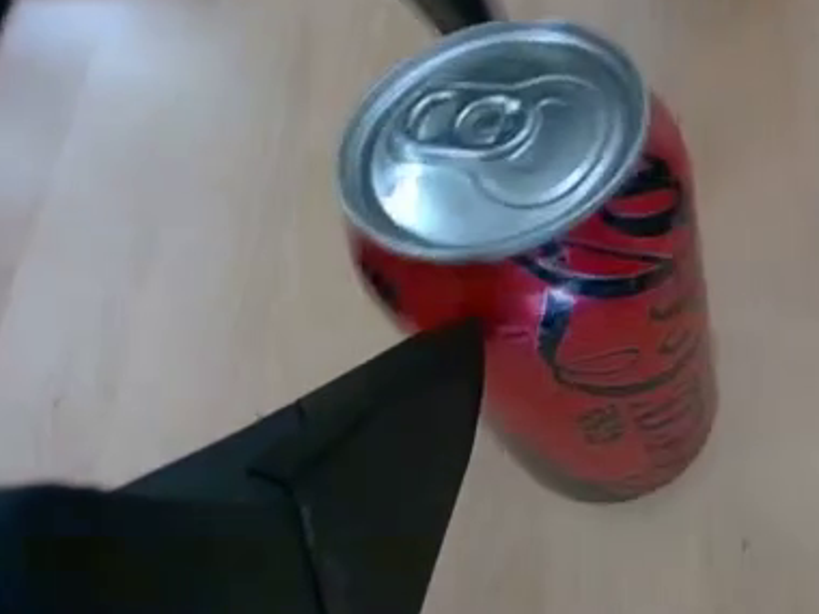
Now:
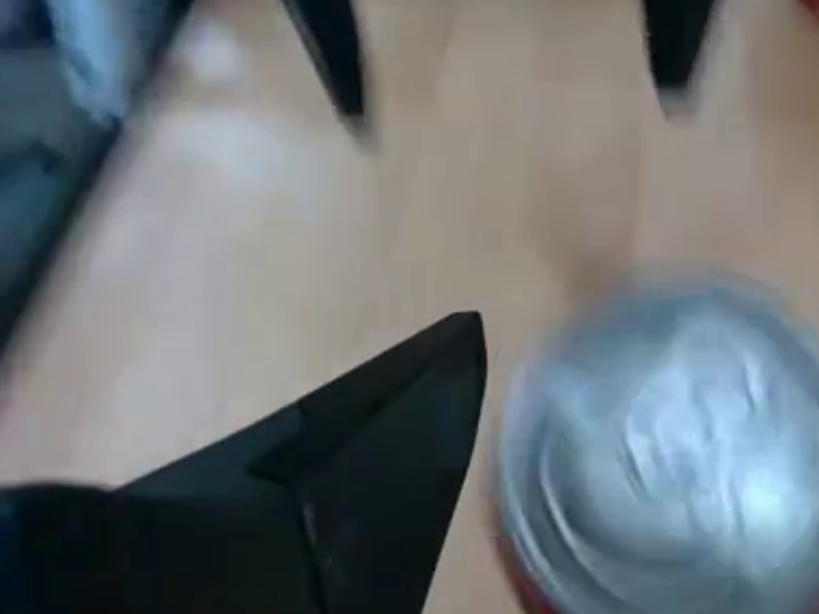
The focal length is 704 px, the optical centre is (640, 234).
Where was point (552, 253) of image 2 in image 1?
hidden
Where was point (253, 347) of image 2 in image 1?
[163, 231]
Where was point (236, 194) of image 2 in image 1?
[125, 82]
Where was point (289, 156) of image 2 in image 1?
[179, 39]
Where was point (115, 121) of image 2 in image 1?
out of view
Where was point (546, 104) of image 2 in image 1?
out of view
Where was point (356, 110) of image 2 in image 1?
moved
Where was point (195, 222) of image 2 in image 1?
[84, 112]
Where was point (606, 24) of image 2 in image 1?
out of view
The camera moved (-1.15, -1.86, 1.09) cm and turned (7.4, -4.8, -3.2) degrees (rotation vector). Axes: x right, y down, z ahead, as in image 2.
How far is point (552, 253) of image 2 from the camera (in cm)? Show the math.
In image 1: hidden, so can't triangulate
Estimated depth ≈ 27.3 cm
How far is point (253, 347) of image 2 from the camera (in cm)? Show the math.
In image 1: (163, 231)
Lens distortion: small
Corrected for the turn = (163, 231) rotated by (-7.4, 4.8, 3.2) degrees = (241, 296)
Shift in y = 296 − 347 = -51 px
Pixels from centre = 296 − 234 = 62 px
Depth = (focal length × move down − pixels from centre × move ahead) ÷ shift = (704 × (-1.86) − 62 × 1.09) ÷ (-51) = (-1309.44 − 67.58) ÷ (-51) = -1377.02 ÷ (-51) = 27.0 cm
